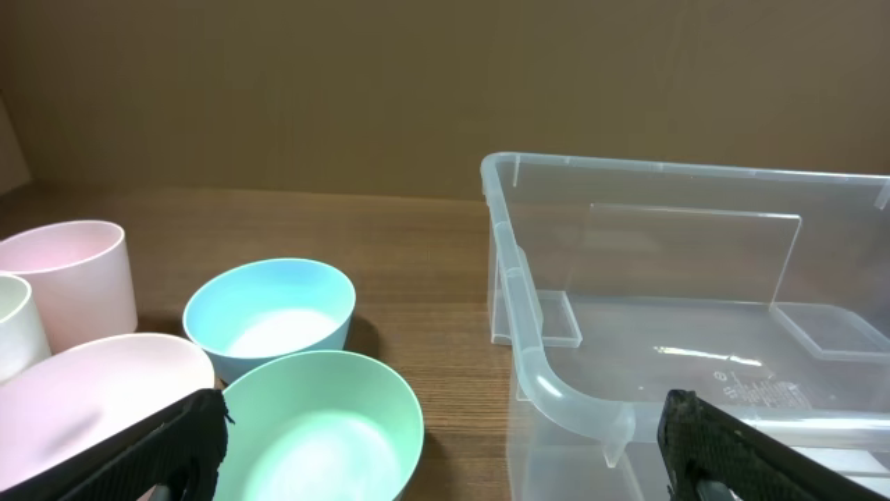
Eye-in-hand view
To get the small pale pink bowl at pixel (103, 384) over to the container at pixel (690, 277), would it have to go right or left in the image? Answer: Right.
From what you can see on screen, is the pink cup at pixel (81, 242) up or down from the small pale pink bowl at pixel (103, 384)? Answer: Up.
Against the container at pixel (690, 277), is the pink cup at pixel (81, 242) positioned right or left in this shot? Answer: Left.
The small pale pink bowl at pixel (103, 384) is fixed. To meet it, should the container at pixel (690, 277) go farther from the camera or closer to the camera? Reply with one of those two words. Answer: Closer.
